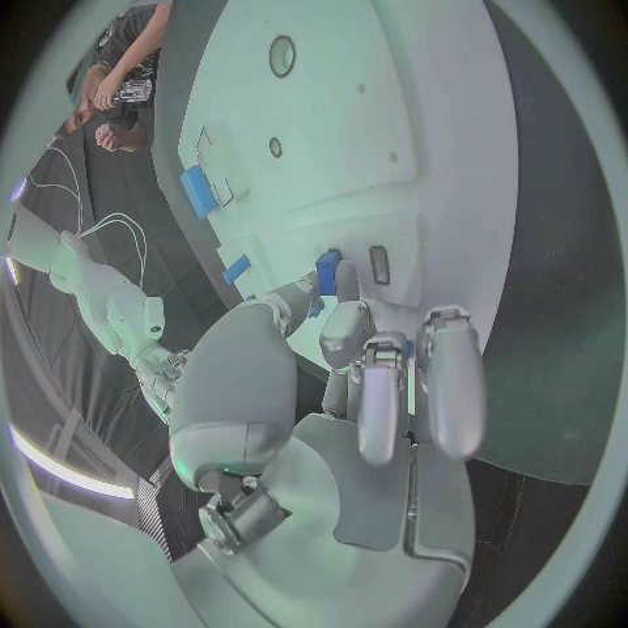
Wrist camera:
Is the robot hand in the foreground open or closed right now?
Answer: The hand looks partly closed, with its thumb and a finger around a small blue block.
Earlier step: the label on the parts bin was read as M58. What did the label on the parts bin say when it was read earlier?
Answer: It said M58.
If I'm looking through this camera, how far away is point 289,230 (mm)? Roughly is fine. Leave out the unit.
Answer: 156
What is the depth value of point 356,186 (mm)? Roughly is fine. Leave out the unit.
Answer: 89
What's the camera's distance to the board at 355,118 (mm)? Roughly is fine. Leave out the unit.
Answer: 66
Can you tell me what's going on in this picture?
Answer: A wrist camera looks past a grey robotic hand at a pale board with blue pieces on it, with a white robot arm and a person off to the side.
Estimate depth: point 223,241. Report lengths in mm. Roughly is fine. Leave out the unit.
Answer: 275
